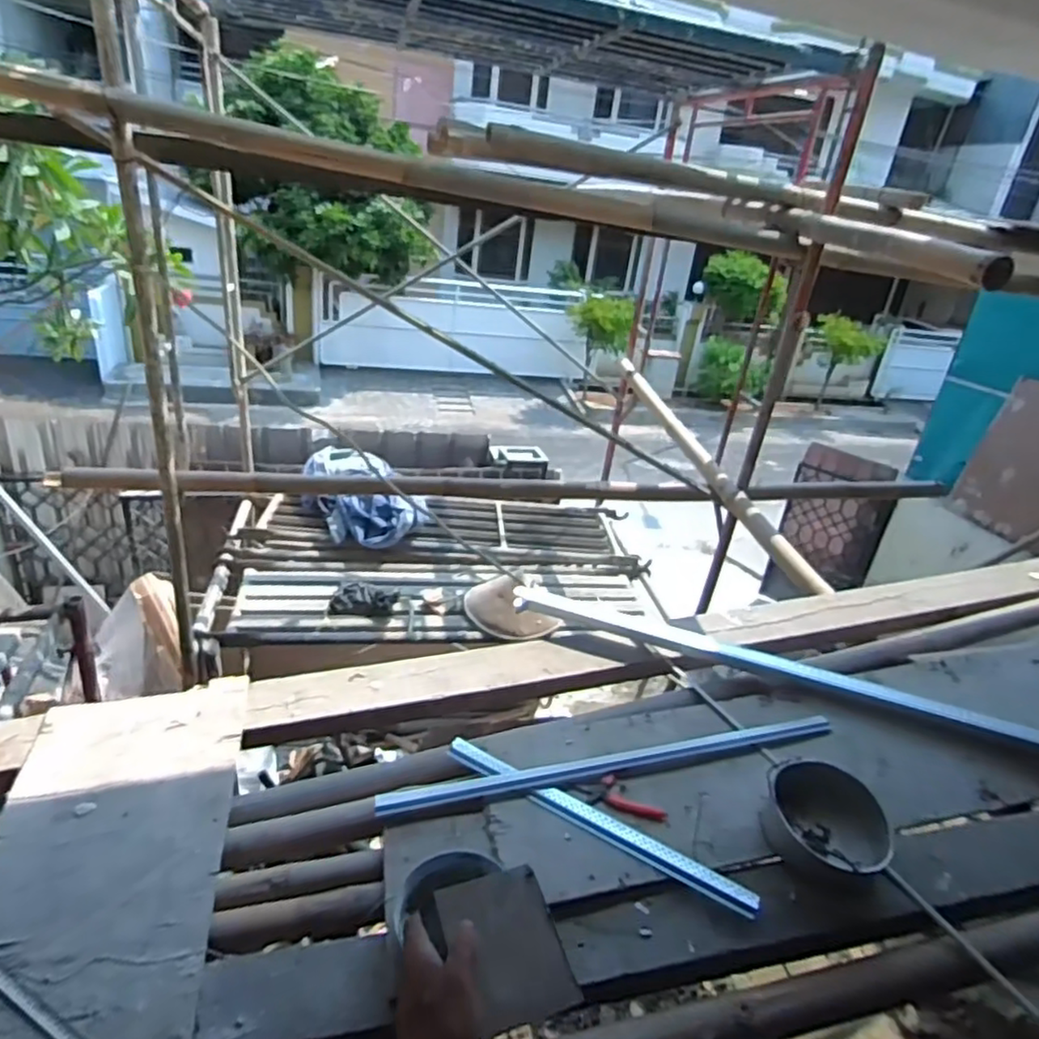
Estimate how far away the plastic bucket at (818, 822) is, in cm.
105.6
